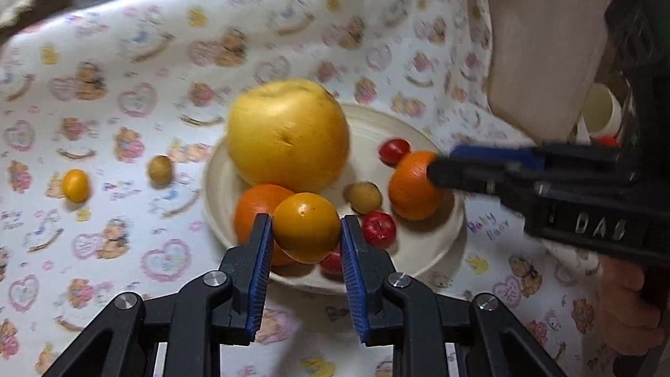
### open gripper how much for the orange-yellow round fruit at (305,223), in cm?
2.7 centimetres or so.

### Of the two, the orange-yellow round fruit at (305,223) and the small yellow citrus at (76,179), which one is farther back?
The small yellow citrus is the more distant one.

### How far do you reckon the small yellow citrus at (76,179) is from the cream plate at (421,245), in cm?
Estimated: 27.7 centimetres.

